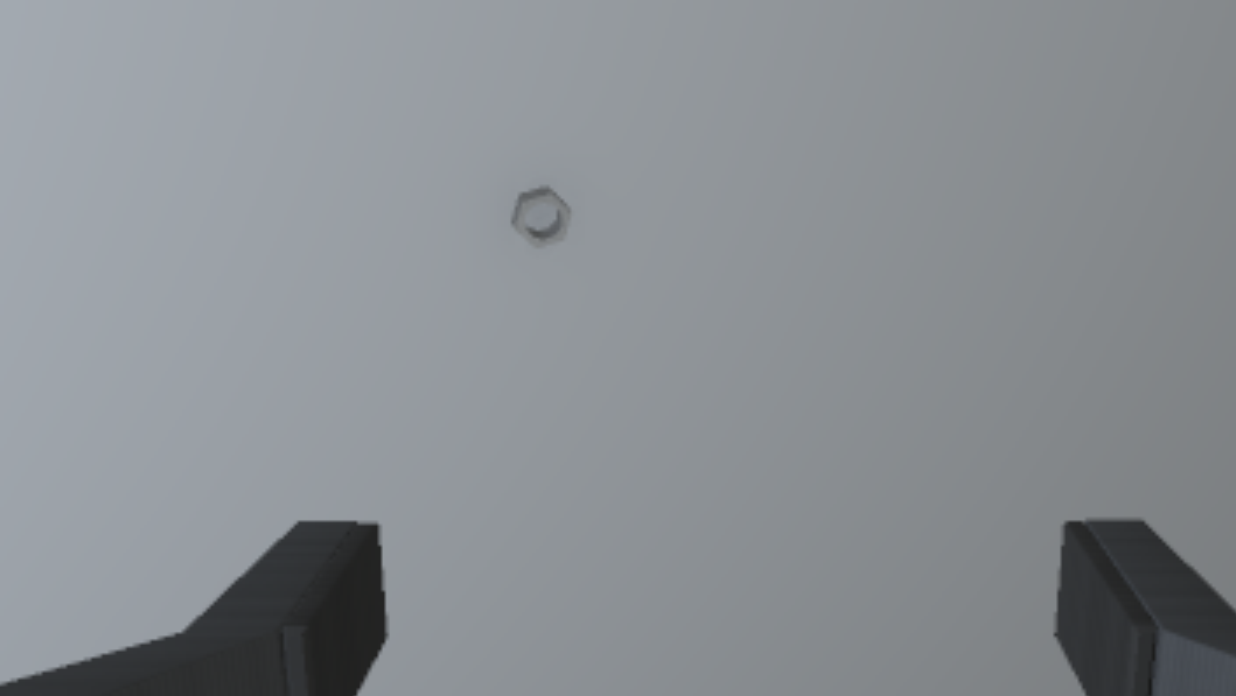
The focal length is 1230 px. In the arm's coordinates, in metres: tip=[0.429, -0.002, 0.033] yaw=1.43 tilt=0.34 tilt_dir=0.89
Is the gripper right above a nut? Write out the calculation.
Nut: at (554, 229)
Spot straight below the gripper: (531, 199)
Offset right in the image: about 0.003 m
Offset up in the image: about -0.006 m
Image right, in the arm's axes = (cos(yaw), sin(yaw)) = (cos(1.43), sin(1.43)) = (0.140, 0.990)
Image up, in the arm's axes = (-sin(yaw), cos(yaw)) = (-0.990, 0.140)
Move = offset right * image right + offset up * image up = 0.003 * (0.140, 0.990) + (-0.006) * (-0.990, 0.140) = (0.006, 0.002) m
Goal = tip + move = (0.429, -0.002) + (0.006, 0.002) = (0.435, 0.000) m
Length of the move = sqrt(0.006^2 + 0.002^2) = 0.006 m
Lined up (within 0.02 m)? 0.006 < 0.02, so yes
